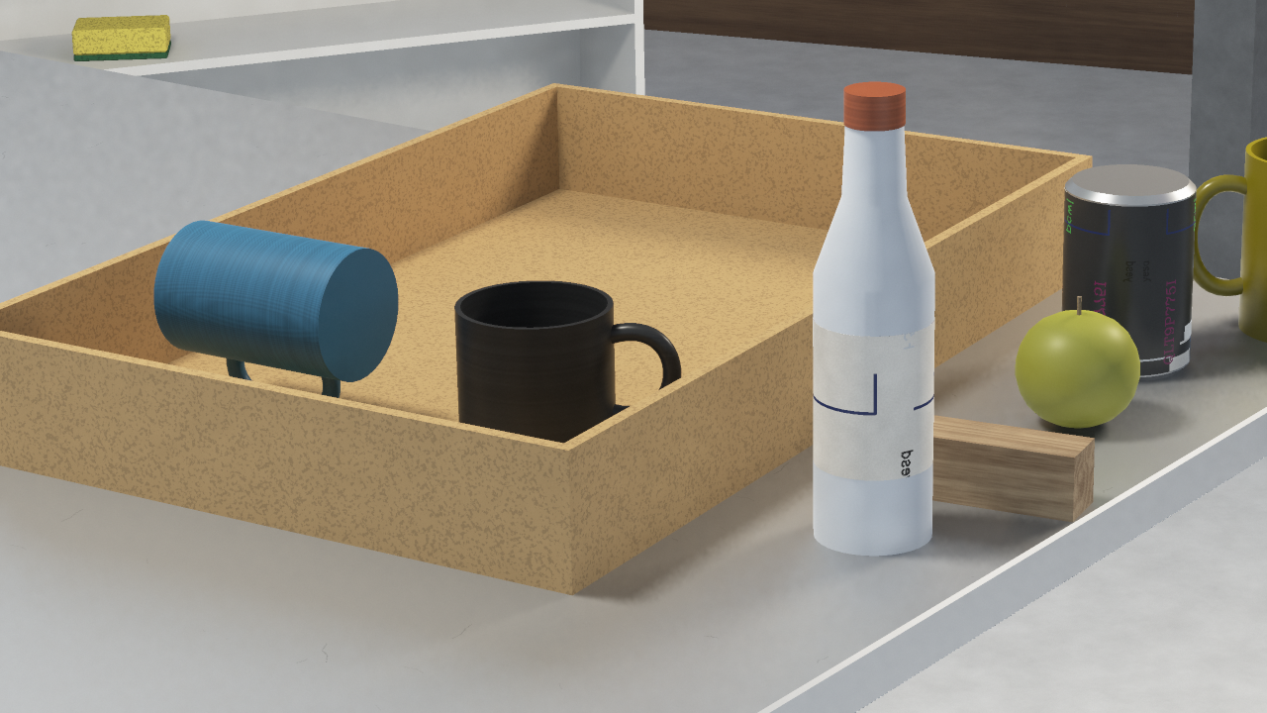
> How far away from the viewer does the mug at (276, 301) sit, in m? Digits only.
1.79
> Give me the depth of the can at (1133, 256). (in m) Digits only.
1.88
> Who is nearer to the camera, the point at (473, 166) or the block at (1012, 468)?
block at (1012, 468)
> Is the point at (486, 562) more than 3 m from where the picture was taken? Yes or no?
No.
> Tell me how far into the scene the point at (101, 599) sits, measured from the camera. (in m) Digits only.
1.63
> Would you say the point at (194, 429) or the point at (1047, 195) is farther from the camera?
point at (1047, 195)
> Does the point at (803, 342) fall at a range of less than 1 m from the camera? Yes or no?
No.
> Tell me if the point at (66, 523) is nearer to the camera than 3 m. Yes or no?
Yes.
